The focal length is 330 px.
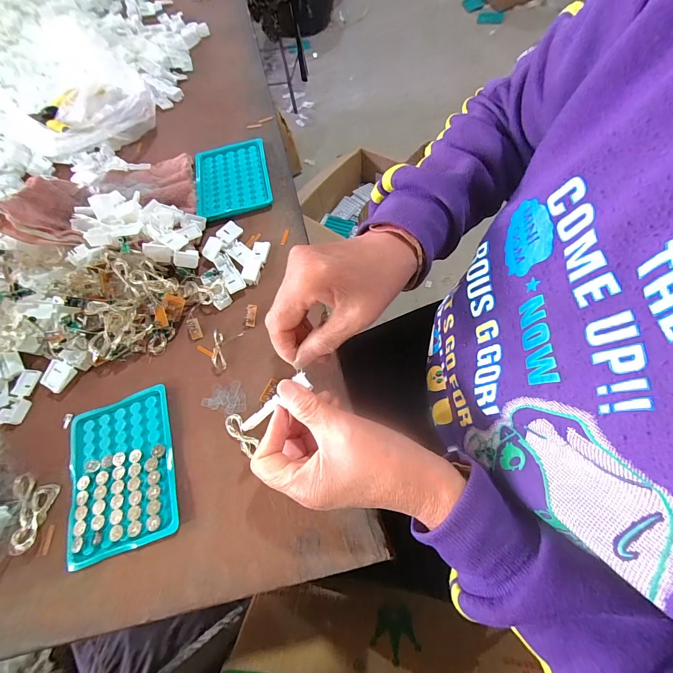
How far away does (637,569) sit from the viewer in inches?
5.65

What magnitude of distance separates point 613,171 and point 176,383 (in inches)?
14.24

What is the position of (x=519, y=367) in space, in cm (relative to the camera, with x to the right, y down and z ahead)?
(11.3, 1.9, 20.1)

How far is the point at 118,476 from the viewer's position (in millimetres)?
287

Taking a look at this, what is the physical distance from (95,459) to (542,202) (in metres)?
0.409

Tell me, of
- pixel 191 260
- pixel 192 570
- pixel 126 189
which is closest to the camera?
pixel 192 570

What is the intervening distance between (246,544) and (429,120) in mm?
1954

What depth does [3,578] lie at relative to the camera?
0.278m

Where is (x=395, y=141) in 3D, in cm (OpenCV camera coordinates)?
(29.6, -97.9, 163.3)

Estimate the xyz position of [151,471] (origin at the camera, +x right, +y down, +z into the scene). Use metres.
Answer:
(-0.160, 0.117, 0.283)

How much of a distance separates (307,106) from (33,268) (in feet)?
5.605

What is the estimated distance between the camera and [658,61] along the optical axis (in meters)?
0.150

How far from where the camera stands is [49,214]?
0.356 m

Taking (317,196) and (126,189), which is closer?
(126,189)

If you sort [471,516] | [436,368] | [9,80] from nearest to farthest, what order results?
[471,516] → [436,368] → [9,80]

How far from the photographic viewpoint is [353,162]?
1.259 m

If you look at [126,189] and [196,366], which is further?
[126,189]

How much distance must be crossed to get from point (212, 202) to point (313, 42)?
2042 millimetres

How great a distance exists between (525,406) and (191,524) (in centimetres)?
26.9

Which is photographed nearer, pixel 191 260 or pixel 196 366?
pixel 196 366

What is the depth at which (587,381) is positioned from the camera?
0.161m

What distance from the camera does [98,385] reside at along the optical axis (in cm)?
34.1

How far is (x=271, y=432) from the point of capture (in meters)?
0.217
